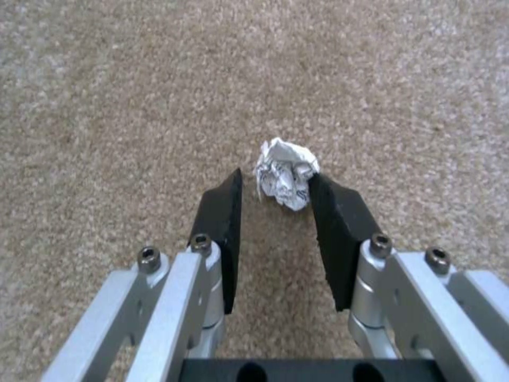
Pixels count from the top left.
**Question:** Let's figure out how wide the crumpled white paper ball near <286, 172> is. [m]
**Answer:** 0.028 metres

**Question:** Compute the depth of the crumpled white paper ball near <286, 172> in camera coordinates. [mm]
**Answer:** 131 millimetres

